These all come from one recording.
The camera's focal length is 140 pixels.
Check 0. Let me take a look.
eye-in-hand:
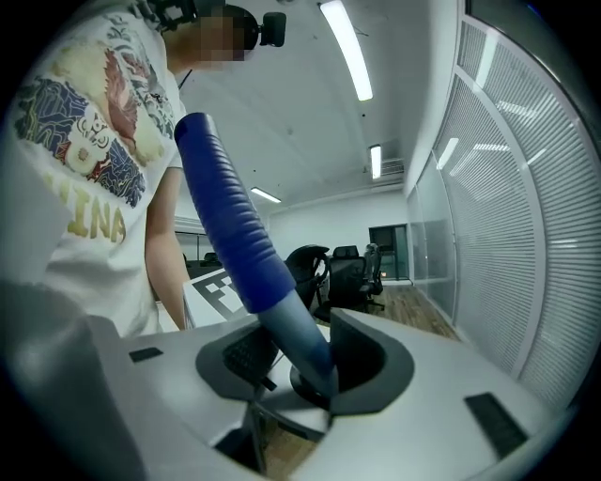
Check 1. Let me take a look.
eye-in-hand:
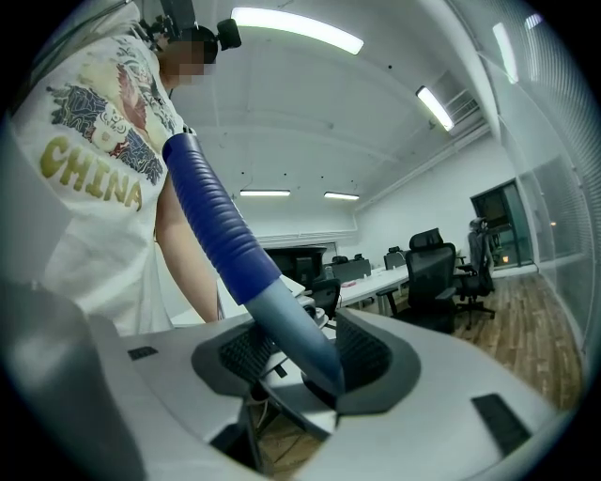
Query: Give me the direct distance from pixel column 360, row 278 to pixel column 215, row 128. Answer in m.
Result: approximately 3.45 m
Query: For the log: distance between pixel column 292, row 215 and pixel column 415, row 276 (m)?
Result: approximately 3.96 m
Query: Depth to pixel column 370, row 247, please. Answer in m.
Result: approximately 4.92 m
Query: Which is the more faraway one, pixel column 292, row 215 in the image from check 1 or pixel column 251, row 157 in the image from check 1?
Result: pixel column 292, row 215 in the image from check 1
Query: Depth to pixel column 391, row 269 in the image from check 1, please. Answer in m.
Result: approximately 2.10 m
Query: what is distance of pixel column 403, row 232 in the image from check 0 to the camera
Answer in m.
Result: approximately 3.98 m
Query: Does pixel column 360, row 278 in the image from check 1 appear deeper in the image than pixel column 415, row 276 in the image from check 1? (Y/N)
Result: Y
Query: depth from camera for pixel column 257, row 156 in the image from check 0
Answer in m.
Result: approximately 3.11 m
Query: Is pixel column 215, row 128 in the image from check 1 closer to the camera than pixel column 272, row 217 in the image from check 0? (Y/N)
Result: Y
